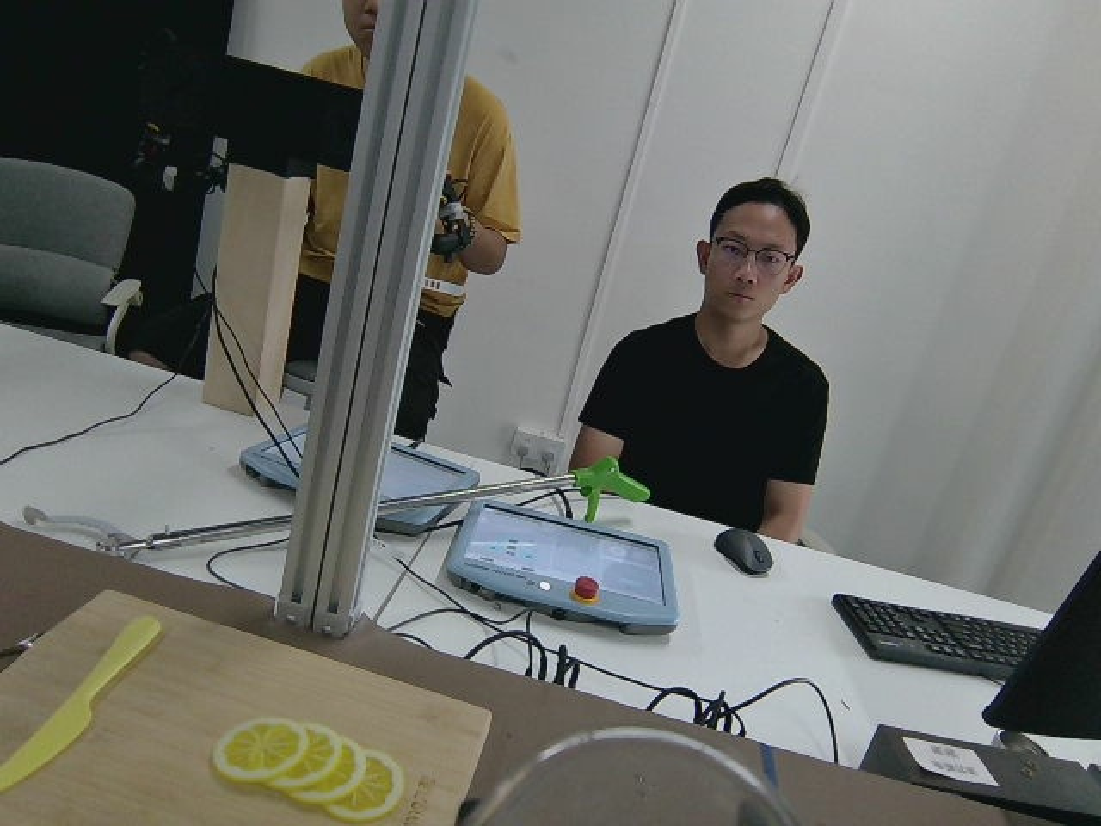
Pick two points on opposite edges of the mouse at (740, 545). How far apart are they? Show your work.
Actual size ≈ 9.3 cm
Edge pixels: (725, 530), (767, 572)
Size in the image = √((767 - 725)² + (572 - 530)²) = 59 px
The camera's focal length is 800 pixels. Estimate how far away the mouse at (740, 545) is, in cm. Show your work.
Depth = focal length · actual size / size in the image = 800 · 9.3 / 59 = 126.1 cm
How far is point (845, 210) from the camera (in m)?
2.360
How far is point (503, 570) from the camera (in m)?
0.998
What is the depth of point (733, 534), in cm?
127.3
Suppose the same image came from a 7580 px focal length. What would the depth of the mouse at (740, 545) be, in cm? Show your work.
Depth = focal length · actual size / size in the image = 7580 · 9.3 / 59 = 1194.8 cm
